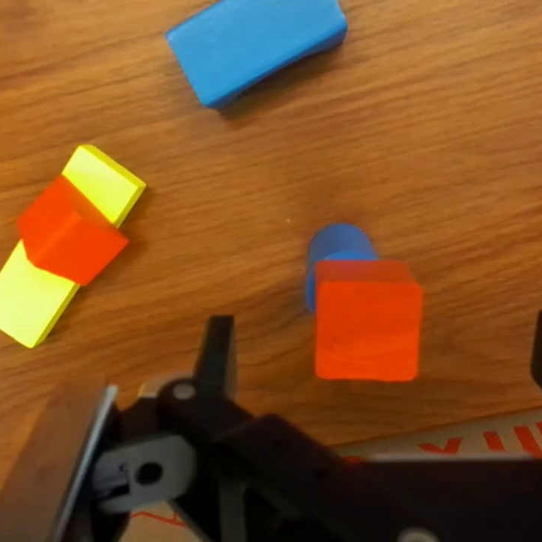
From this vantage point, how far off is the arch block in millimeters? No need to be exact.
~190 mm

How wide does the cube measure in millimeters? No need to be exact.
~27 mm

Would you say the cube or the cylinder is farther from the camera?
the cylinder

